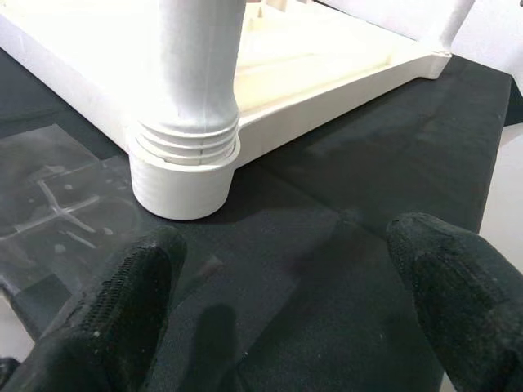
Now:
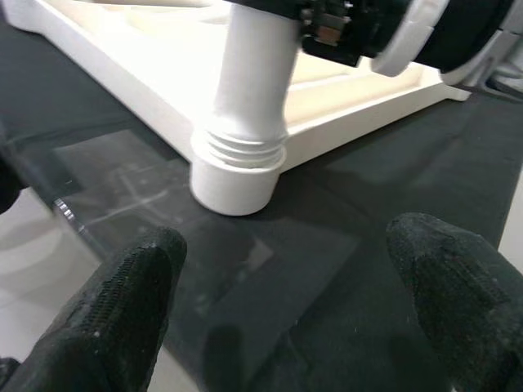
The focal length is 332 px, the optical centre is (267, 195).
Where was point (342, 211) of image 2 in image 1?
[312, 209]
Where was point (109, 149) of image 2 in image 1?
[28, 147]
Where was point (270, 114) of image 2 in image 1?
[216, 99]
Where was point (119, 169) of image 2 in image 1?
[40, 172]
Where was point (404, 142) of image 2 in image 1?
[376, 127]
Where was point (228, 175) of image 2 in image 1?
[171, 176]
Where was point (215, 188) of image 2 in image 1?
[157, 190]
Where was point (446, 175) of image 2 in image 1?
[422, 161]
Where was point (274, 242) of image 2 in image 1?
[232, 252]
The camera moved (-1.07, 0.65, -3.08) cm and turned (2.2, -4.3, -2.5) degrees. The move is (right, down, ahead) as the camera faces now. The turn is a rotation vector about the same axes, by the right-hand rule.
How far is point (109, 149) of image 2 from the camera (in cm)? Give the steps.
Match in image 1: (28, 147)
Lens distortion: small
Without the rotation = (28, 147) rotated by (-2.2, 4.3, 2.5) degrees = (67, 153)
Shift in x = 67 − 109 = -42 px
Pixels from centre = 67 − 267 = -200 px
Depth = (focal length × move right − pixels from centre × move ahead) / shift = (332 × (-1.07) − (-200) × (-3.08)) / (-42) = (-355.24 − 616) / (-42) = -971.24 / (-42) = 23.1 cm
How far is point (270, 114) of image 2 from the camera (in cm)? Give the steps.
Match in image 1: (216, 99)
Lens distortion: small
Without the rotation = (216, 99) rotated by (-2.2, 4.3, 2.5) degrees = (246, 112)
Shift in x = 246 − 270 = -24 px
Pixels from centre = 246 − 267 = -21 px
Depth = (focal length × move right − pixels from centre × move ahead) / shift = (332 × (-1.07) − (-21) × (-3.08)) / (-24) = (-355.24 − 64.68) / (-24) = -419.92 / (-24) = 17.5 cm
